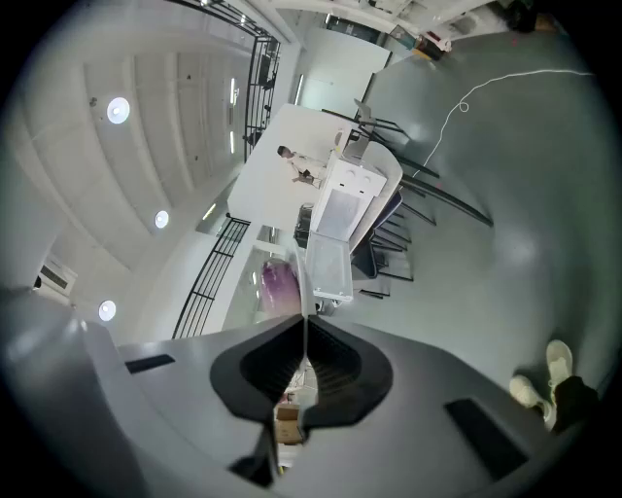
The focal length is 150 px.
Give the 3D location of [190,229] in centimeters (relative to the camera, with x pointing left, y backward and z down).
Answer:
(418.0, -426.0, -64.2)

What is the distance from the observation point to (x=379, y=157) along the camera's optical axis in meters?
0.68

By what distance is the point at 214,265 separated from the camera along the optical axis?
3998mm

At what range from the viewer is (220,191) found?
530.1cm

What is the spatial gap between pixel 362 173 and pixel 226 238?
194.19 inches

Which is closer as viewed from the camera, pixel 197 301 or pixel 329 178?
pixel 329 178

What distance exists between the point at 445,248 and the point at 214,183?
7504 millimetres

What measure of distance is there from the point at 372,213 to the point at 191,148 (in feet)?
20.29

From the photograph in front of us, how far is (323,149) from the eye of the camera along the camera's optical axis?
2940mm

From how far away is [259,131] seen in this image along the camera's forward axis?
3.86 m

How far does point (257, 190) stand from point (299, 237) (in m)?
1.86

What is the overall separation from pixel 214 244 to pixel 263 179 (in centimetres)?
262.3

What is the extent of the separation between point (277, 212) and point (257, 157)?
1693mm

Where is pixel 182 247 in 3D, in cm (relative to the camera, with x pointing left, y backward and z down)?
(421.7, -390.2, 0.1)

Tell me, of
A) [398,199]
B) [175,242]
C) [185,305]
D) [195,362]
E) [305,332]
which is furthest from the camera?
[175,242]

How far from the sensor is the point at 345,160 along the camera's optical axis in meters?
0.54

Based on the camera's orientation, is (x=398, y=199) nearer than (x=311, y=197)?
Yes

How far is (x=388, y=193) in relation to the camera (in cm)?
57.5

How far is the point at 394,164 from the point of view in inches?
21.67

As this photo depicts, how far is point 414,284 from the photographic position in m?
1.10

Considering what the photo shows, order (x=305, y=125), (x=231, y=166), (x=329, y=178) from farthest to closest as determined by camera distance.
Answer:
1. (x=231, y=166)
2. (x=305, y=125)
3. (x=329, y=178)

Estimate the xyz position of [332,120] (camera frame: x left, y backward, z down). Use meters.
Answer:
(-0.446, -2.447, -2.619)

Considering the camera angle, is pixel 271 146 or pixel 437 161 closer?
pixel 437 161
